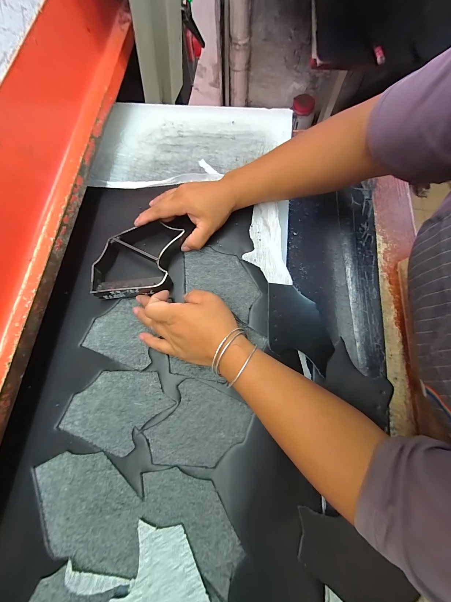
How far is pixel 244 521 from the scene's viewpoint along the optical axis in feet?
0.866

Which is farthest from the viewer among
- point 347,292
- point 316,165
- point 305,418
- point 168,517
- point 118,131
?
point 118,131

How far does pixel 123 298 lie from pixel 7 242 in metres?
0.145

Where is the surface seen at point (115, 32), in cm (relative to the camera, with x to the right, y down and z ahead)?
(-20.1, -49.0, 43.1)

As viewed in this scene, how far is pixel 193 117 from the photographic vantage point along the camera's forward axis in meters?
0.471

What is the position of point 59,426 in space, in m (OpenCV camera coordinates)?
(-0.214, 0.162, 0.303)

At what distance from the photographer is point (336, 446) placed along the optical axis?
0.221 meters

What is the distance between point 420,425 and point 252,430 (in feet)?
0.711

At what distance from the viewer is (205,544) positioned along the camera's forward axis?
10.41 inches

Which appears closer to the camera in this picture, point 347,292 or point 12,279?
point 12,279

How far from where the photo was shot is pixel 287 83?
1.519 meters

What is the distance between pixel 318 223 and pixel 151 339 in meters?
0.341

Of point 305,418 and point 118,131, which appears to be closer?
point 305,418

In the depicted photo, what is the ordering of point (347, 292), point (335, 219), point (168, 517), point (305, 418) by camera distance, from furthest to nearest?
1. point (335, 219)
2. point (347, 292)
3. point (168, 517)
4. point (305, 418)

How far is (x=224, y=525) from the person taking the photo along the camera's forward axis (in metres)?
0.270

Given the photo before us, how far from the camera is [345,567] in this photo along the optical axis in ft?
0.870

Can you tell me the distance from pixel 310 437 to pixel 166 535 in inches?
7.96

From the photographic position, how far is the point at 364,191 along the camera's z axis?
0.412 meters

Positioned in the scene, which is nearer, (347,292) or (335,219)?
(347,292)

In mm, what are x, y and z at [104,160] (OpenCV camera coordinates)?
(-227, -262, 440)

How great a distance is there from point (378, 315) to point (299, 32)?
175.3cm

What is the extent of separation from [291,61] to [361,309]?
1787mm

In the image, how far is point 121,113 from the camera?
47.7cm
